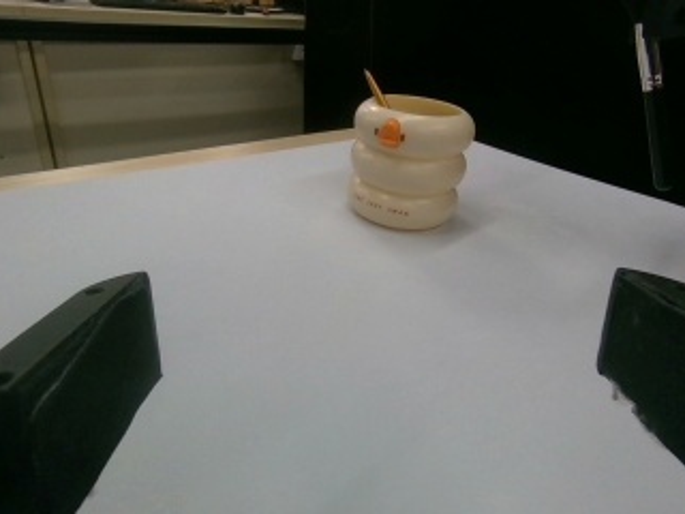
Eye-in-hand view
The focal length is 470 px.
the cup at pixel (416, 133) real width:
0.10 m
